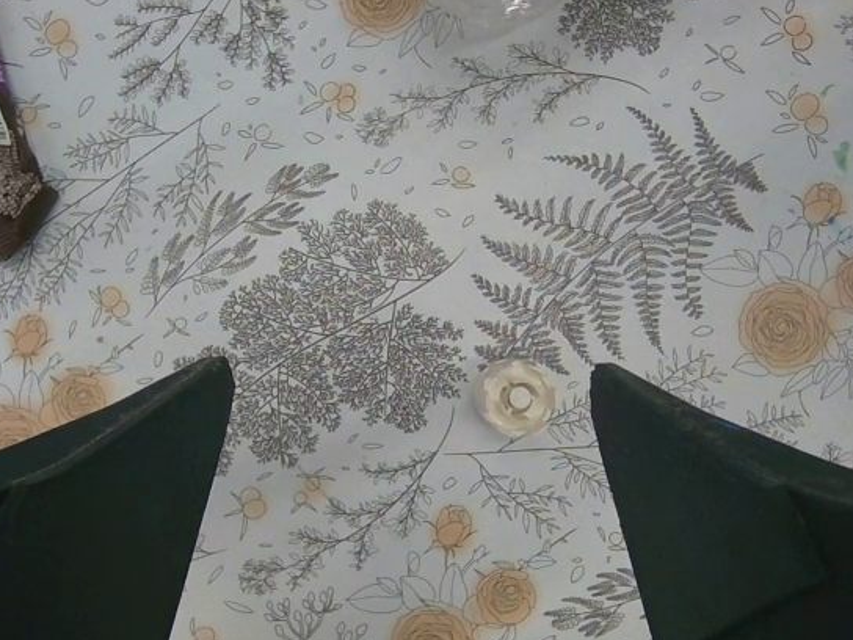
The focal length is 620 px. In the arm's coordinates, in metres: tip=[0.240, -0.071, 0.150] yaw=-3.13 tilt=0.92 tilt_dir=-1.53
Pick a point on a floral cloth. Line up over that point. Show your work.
Floral cloth: pixel (337, 193)
Where the gripper would land: (423, 352)
Error right in the image ≈ -0.040 m
Error up in the image ≈ 0.073 m
Image right, in the arm's axes = (cos(yaw), sin(yaw)) = (cos(-3.13), sin(-3.13)) = (-1.000, -0.012)
Image up, in the arm's axes = (-sin(yaw), cos(yaw)) = (0.012, -1.000)
Move = error right × image right + error up × image up = -0.040 × (-1.000, -0.012) + 0.073 × (0.012, -1.000) = (0.041, -0.073) m
Target = tip + move = (0.240, -0.071) + (0.041, -0.073) = (0.281, -0.144) m
Distance to move = √(0.041² + (-0.073)²) = 0.084 m
Lined up before the move (within 0.02 m)? 0.084 ≥ 0.02, so no
